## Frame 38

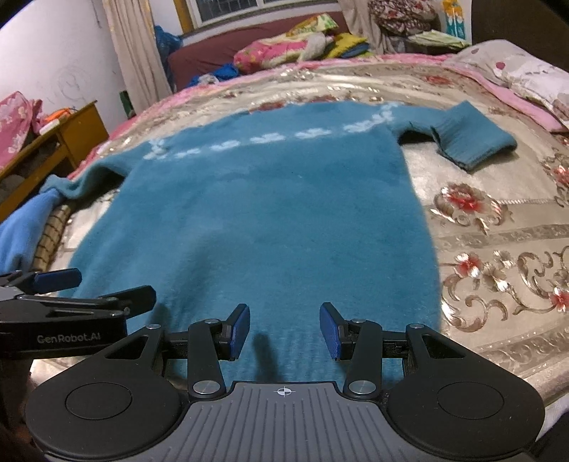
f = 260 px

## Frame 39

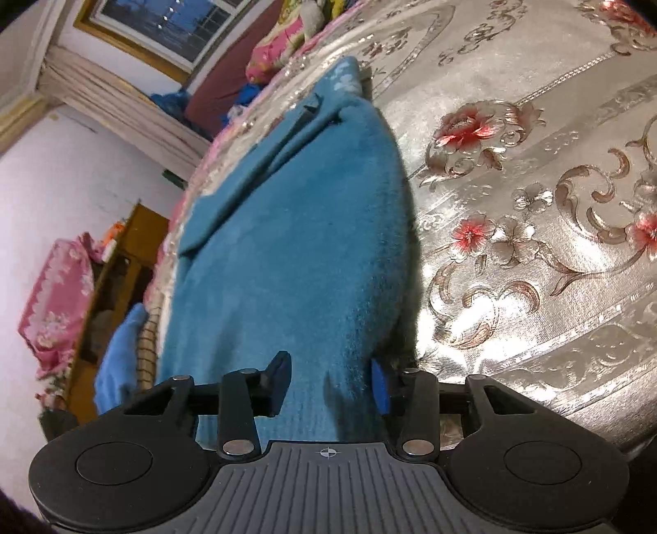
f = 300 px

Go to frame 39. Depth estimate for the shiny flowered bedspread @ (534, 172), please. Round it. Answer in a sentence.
The distance between the lens and the shiny flowered bedspread @ (534, 172) is 14cm.

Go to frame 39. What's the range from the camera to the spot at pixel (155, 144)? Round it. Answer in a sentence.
From where the picture was taken, the spot at pixel (155, 144) is about 209cm away.

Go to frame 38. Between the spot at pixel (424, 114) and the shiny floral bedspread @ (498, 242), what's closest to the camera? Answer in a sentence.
Of the spot at pixel (424, 114) and the shiny floral bedspread @ (498, 242), the shallower in depth is the shiny floral bedspread @ (498, 242).

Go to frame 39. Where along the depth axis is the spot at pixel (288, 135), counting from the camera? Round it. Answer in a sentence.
The camera's distance to the spot at pixel (288, 135) comes out to 35cm.

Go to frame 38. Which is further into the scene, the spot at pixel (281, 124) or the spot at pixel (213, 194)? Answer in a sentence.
Between the spot at pixel (281, 124) and the spot at pixel (213, 194), the greater distance from the camera belongs to the spot at pixel (281, 124).

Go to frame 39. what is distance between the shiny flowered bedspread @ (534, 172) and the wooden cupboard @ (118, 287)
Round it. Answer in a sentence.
In the real scene, the shiny flowered bedspread @ (534, 172) and the wooden cupboard @ (118, 287) are separated by 169cm, point to point.

